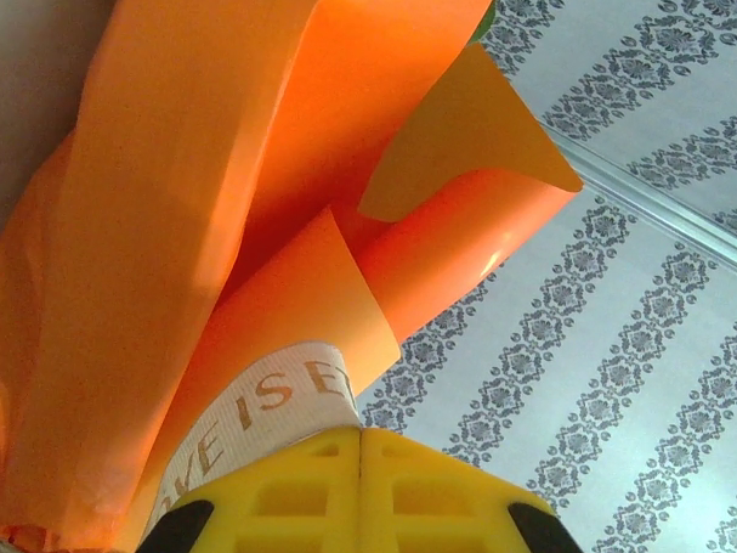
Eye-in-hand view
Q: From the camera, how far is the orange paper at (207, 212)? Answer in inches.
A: 3.2 inches
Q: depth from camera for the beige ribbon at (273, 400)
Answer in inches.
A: 3.5 inches
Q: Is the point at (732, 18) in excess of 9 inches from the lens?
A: yep
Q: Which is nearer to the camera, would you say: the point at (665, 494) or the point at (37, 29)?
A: the point at (37, 29)
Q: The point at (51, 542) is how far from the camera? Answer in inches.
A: 4.0 inches
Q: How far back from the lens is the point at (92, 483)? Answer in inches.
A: 3.8 inches
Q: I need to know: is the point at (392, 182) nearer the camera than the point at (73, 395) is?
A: nope
